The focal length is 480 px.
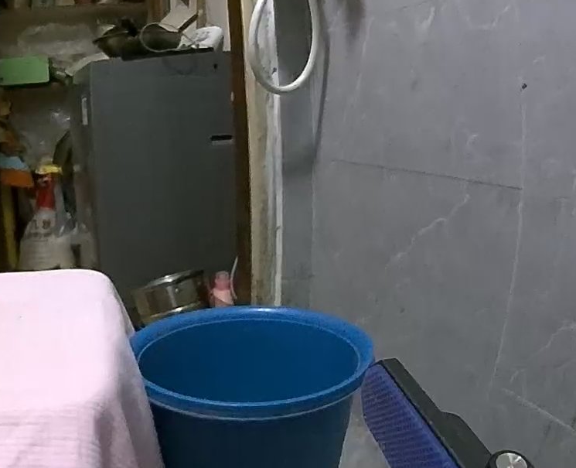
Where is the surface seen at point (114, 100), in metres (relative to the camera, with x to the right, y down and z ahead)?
(-0.482, -0.382, 1.250)

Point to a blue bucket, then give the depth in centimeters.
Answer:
(252,435), 38.1 centimeters

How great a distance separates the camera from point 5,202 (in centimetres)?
159.4

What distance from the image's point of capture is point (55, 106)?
6.190 ft

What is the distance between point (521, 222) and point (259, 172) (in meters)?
0.65

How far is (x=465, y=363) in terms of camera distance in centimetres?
74.5

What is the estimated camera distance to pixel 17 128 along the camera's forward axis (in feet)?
5.98

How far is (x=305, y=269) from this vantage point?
1.20m

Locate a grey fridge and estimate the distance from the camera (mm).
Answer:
[162, 164], 1360 mm

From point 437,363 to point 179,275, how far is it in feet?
2.62

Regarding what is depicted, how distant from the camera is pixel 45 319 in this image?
1.245ft

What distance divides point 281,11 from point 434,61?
44.8cm

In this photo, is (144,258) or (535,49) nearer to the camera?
(535,49)

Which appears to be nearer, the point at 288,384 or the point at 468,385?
the point at 288,384

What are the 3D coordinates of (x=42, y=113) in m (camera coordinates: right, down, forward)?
(-1.076, -0.548, 1.868)

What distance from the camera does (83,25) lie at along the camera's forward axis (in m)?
1.92

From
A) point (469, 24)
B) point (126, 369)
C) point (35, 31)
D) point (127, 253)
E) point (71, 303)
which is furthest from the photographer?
point (35, 31)

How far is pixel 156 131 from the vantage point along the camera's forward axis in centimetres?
133.2

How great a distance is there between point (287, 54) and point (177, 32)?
0.67m
